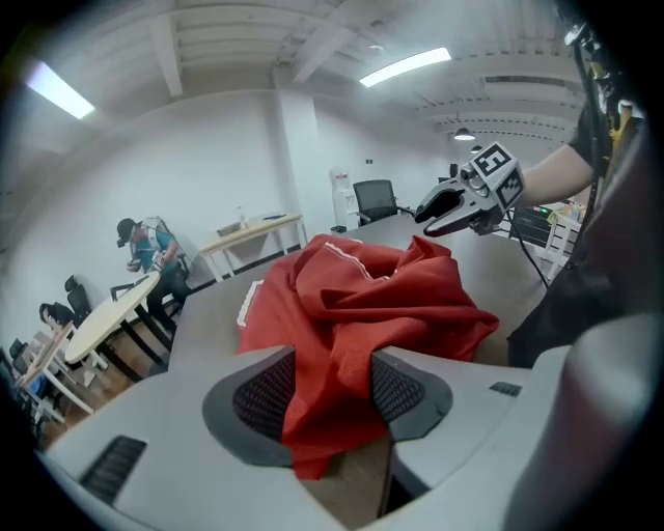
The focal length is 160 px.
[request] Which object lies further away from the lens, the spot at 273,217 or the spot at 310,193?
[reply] the spot at 310,193
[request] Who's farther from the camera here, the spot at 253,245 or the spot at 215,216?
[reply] the spot at 253,245
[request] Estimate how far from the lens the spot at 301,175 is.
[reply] 2.17 m
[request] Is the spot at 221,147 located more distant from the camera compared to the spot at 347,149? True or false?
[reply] false
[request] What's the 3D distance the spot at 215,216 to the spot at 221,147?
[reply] 0.96 m
